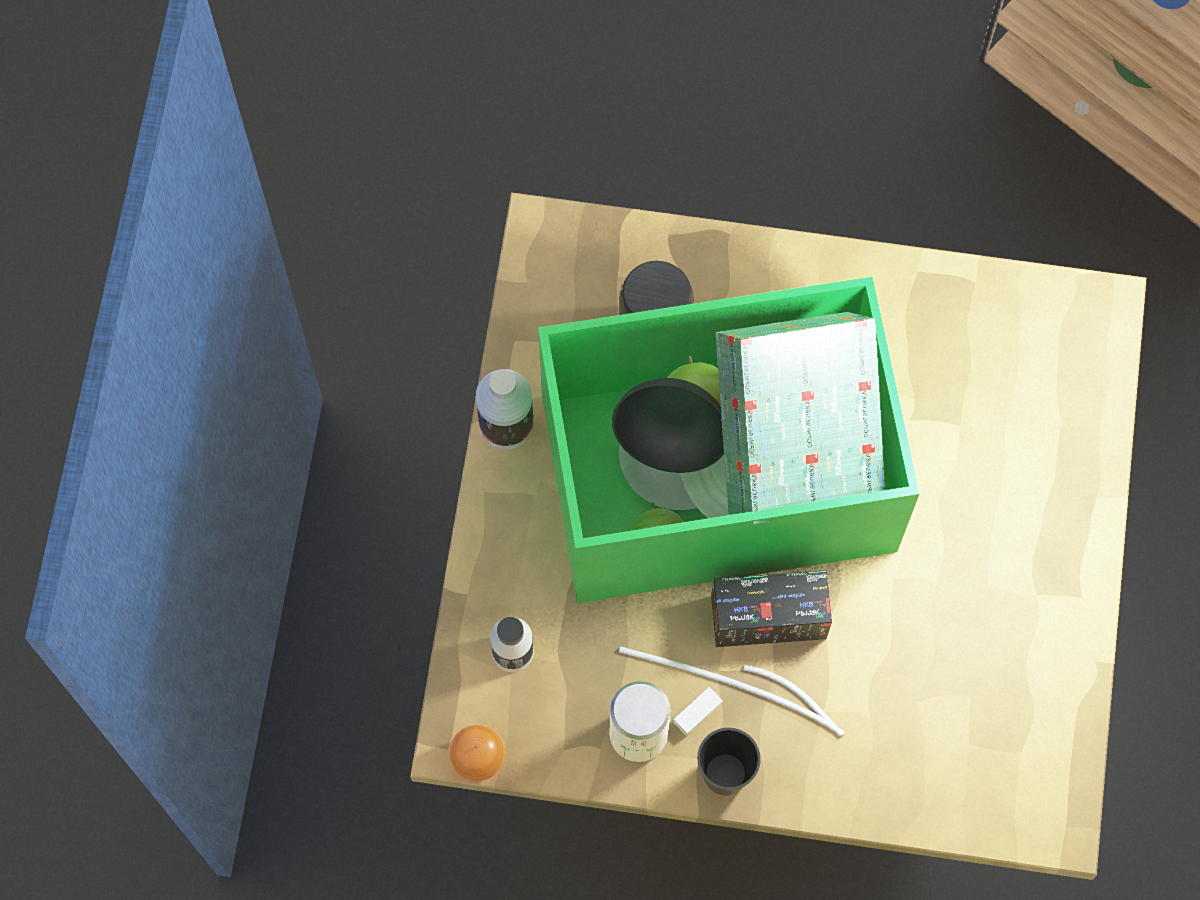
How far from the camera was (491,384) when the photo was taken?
292.7 centimetres

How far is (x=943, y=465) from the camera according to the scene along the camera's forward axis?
9.998 feet

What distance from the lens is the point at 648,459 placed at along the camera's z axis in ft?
9.544

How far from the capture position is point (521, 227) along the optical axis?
314.7 cm

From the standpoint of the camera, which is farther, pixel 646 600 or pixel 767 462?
pixel 646 600

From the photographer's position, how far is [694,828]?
380.8 cm

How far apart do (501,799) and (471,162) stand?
41.03 inches

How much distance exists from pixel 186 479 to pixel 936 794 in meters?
0.956

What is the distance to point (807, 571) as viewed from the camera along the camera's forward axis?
3.004m

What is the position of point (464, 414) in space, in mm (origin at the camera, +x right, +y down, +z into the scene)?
(-212, -55, 4020)

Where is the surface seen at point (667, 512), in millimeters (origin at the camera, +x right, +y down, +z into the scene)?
(78, 72, 2966)

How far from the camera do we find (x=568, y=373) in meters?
2.991

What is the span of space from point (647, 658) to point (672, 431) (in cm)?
26.7

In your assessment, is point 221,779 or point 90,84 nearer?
point 221,779

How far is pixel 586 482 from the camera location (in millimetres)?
3037

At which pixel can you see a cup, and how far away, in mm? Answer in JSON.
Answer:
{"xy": [728, 760], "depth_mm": 2927}

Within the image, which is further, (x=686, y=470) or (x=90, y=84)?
(x=90, y=84)

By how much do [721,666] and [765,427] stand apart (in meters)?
0.331
